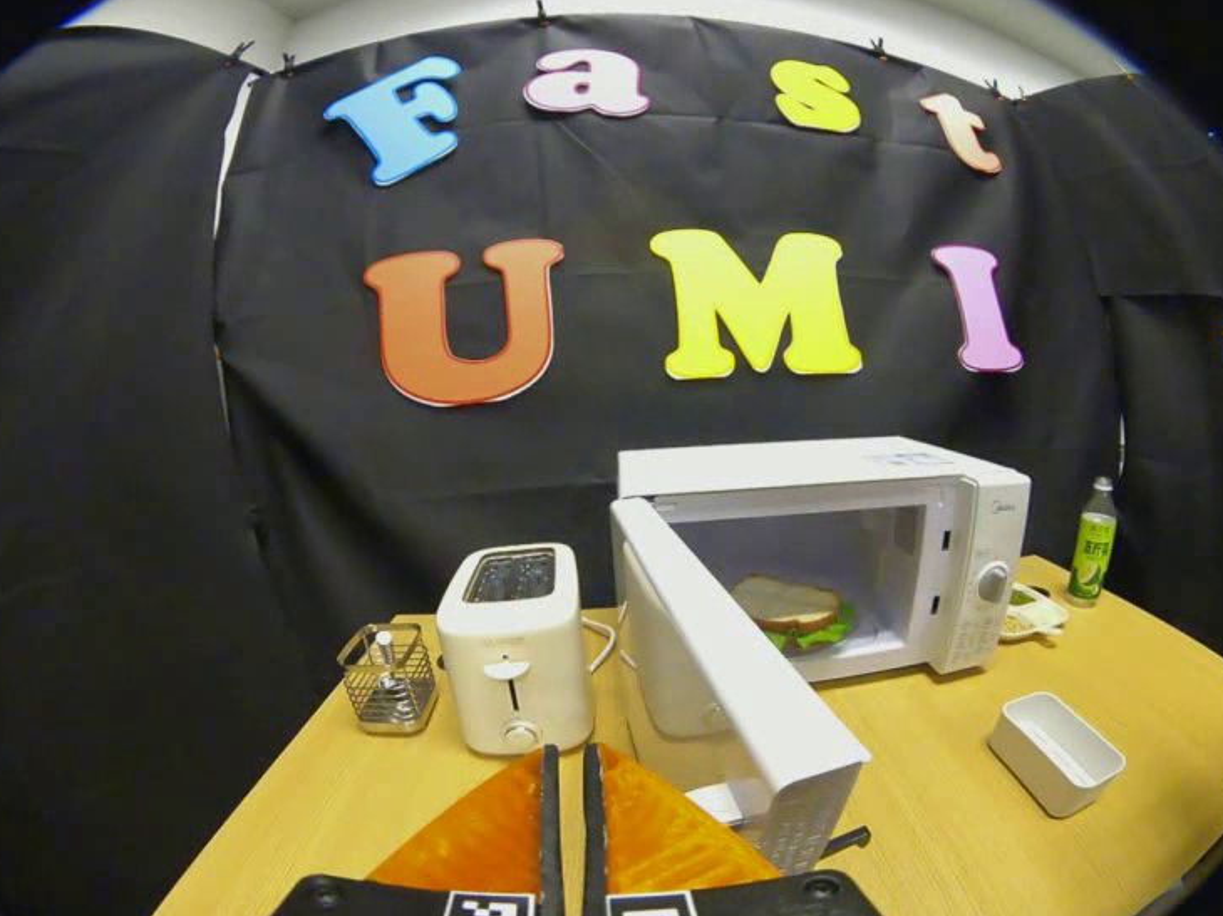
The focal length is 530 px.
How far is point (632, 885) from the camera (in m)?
0.076
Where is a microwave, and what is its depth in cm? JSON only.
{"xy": [843, 551], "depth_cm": 62.2}
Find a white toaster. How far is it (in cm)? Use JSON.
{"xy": [516, 652], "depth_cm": 41.4}
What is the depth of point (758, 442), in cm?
85.8
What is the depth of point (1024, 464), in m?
0.820
